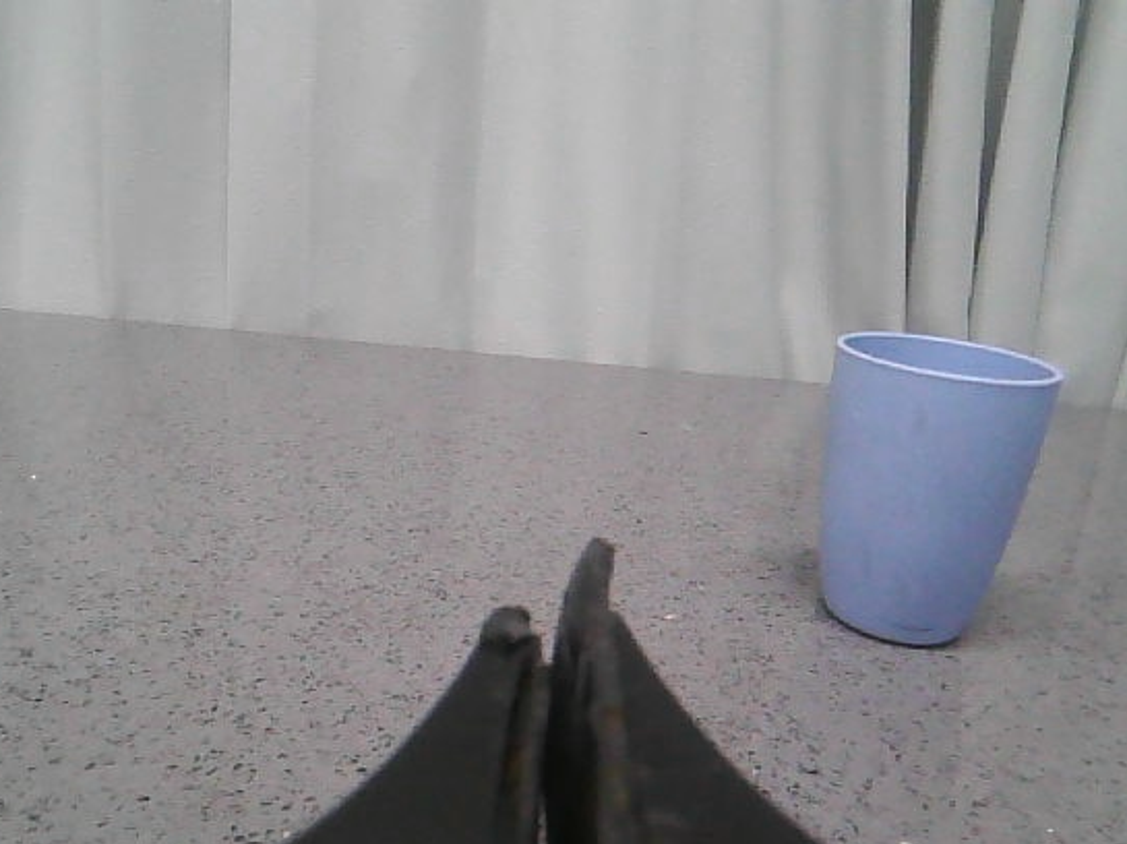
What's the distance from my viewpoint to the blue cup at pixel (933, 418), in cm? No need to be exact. 34 cm
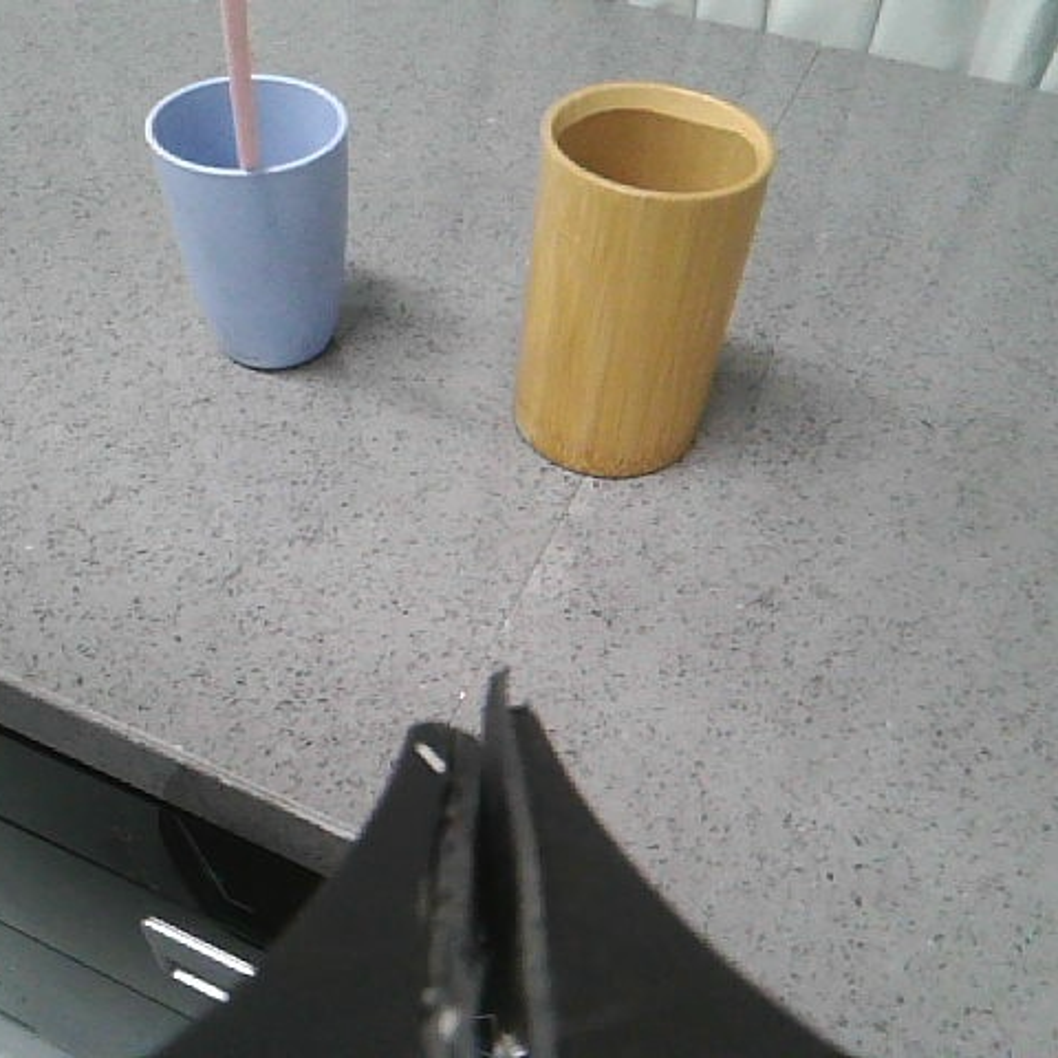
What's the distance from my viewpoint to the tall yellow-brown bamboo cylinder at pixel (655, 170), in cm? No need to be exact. 42 cm
